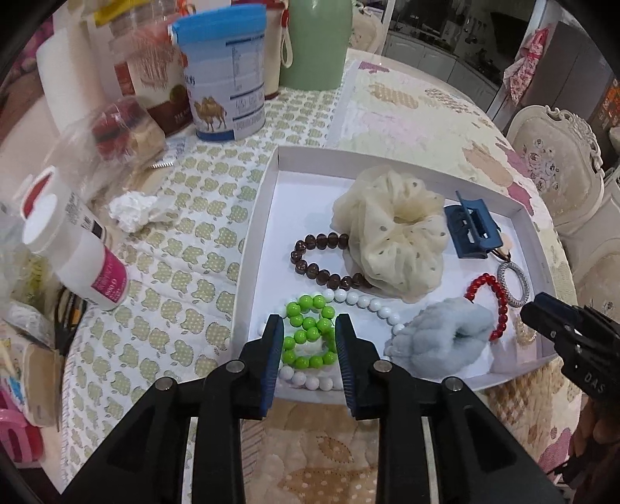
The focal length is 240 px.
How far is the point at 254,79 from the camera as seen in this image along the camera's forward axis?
206 mm

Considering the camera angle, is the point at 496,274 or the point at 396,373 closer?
the point at 396,373

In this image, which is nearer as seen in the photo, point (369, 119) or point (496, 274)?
point (496, 274)

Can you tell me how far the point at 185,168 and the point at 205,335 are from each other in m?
0.192

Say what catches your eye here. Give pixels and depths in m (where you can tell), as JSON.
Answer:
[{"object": "pink label", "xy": [110, 278], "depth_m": 0.138}, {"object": "green bead bracelet", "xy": [310, 332]}, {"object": "white bead necklace", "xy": [364, 299]}, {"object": "white tray", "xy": [267, 182], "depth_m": 0.197}, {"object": "blue-lidded can", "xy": [225, 78], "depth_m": 0.184}, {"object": "cream scrunchie", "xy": [391, 239], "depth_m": 0.165}]

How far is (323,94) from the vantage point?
340mm

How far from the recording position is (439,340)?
0.114m

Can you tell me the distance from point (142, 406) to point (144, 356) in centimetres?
12.0

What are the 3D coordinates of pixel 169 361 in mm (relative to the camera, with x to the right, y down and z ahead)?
(-106, 76, 146)

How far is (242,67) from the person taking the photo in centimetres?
18.2

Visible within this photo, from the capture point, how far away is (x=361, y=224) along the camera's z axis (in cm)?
16.7

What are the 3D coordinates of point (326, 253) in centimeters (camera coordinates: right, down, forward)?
(1.3, -0.6, 19.6)

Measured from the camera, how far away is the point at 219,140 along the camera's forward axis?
257mm

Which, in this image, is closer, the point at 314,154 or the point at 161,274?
the point at 161,274

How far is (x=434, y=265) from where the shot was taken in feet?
0.544

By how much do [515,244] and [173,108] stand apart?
499 millimetres

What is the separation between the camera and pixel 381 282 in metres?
0.167

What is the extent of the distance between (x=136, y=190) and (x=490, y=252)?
1.336 feet
